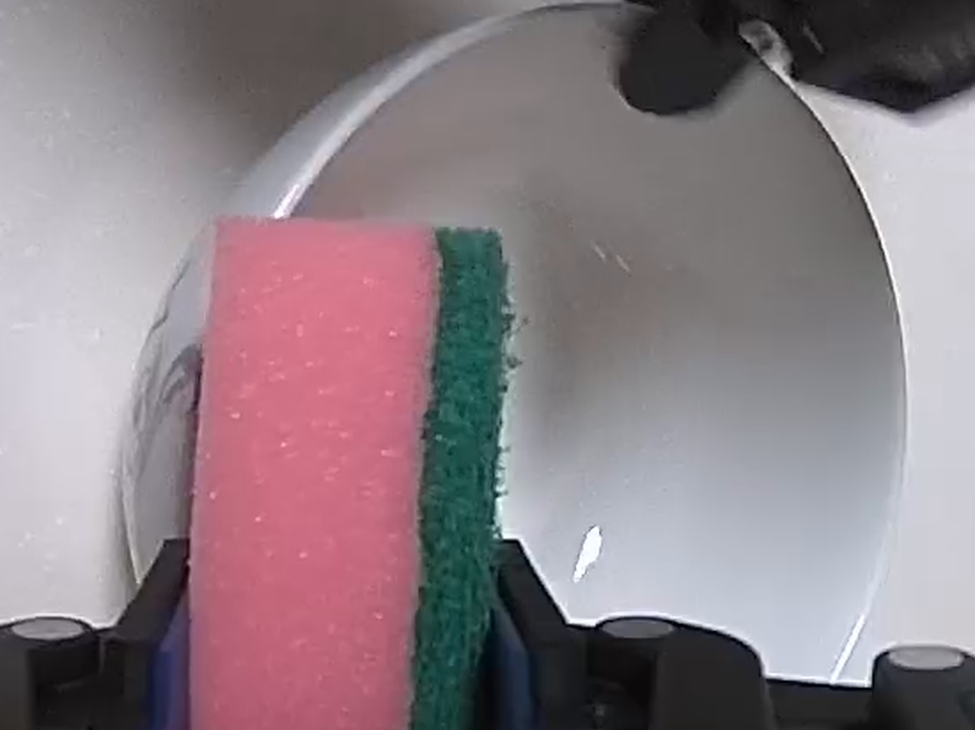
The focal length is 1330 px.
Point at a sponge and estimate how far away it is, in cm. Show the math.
Position in the image: (351, 365)
Edges: (189, 536), (495, 553)
Size in the image = sqrt((495 - 189)^2 + (553 - 536)^2) = 306 px
Physical size ≈ 2.8 cm
Depth = focal length * physical size / size in the image = 1330 * 2.8 / 306 = 12.2 cm
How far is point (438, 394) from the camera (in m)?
0.120
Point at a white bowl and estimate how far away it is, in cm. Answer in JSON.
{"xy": [706, 415], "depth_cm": 26.4}
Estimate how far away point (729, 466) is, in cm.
26.2
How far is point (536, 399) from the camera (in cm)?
27.2
